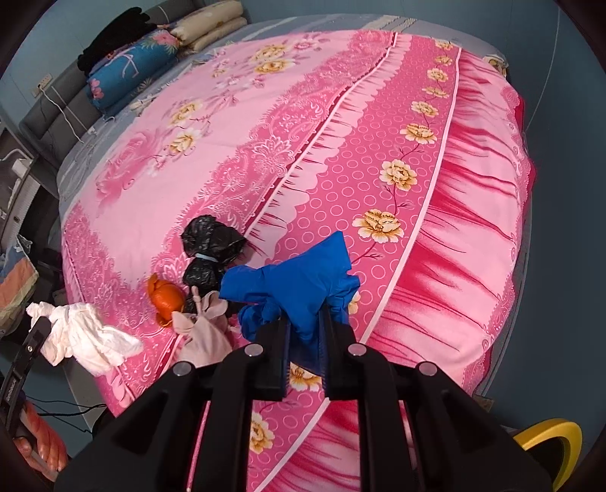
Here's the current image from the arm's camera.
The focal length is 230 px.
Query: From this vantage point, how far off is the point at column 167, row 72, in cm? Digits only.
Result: 95.9
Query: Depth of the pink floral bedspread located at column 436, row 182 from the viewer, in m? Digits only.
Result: 0.255
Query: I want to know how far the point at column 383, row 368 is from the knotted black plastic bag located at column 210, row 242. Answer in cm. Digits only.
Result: 23.0
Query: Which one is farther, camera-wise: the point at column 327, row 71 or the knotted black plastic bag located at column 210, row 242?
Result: point at column 327, row 71
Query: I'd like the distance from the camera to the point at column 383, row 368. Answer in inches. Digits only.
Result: 2.6
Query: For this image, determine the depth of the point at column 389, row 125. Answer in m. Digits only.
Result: 0.308
